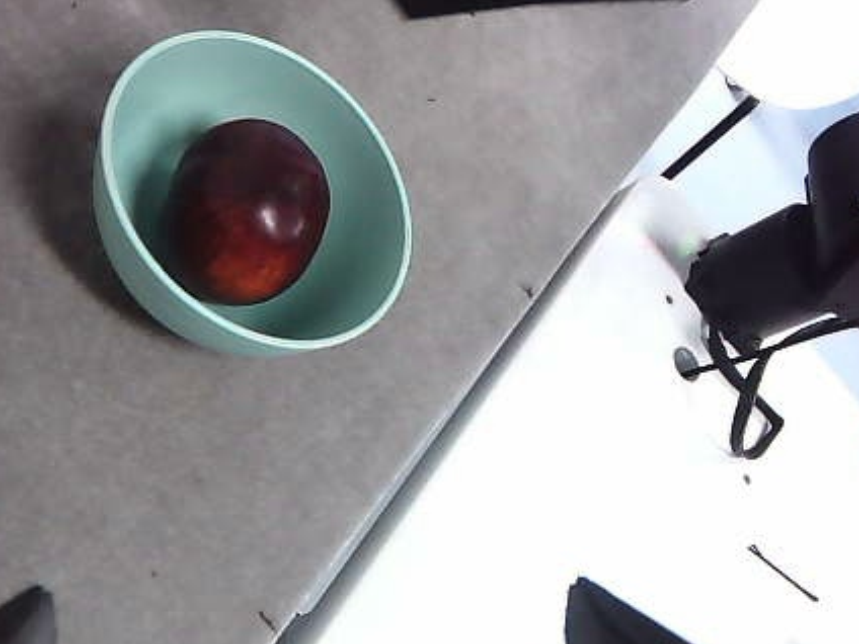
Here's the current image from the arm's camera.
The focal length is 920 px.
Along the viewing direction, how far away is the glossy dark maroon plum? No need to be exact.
Around 31 cm
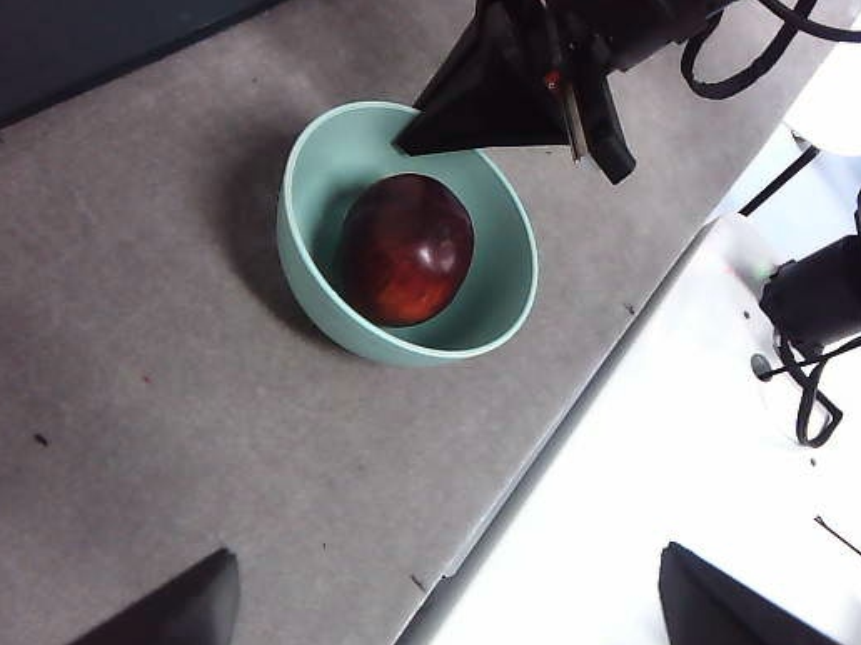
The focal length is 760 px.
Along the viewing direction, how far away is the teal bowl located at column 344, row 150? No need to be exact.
Around 34 cm
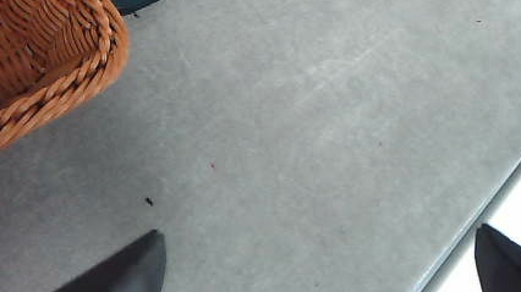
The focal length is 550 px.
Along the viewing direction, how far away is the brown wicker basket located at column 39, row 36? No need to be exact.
Around 31 cm
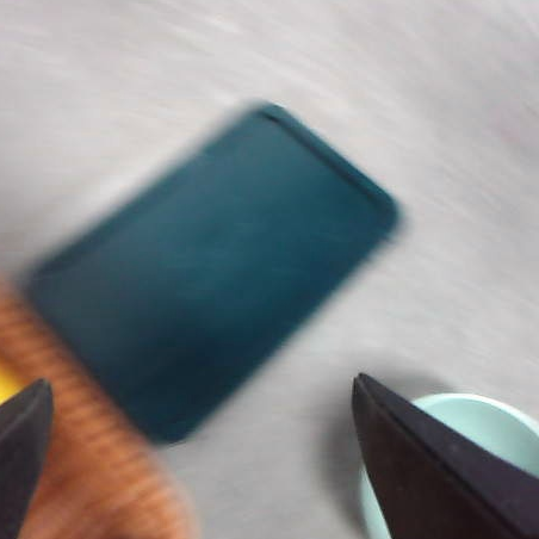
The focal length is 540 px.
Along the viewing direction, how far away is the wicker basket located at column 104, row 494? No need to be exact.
Around 33 cm
